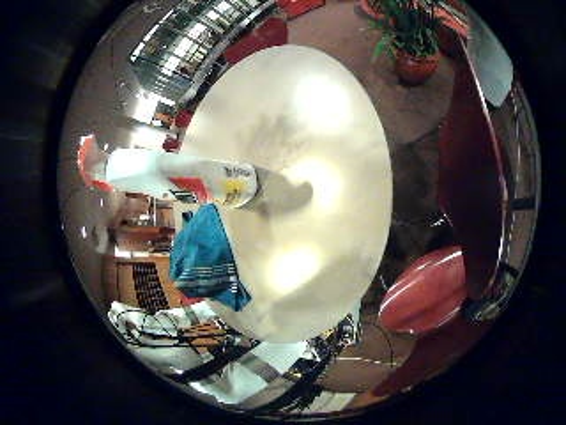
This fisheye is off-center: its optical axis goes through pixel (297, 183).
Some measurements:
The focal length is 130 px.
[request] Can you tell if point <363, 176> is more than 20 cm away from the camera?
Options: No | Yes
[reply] No
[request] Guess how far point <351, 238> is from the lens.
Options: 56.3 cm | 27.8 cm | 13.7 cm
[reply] 13.7 cm
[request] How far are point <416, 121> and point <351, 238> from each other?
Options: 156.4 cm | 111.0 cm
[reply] 111.0 cm
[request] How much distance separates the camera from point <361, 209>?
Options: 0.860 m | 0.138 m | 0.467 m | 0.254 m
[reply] 0.138 m
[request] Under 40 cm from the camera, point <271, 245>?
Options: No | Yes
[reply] Yes
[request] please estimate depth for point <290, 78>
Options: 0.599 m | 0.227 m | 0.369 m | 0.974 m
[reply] 0.227 m
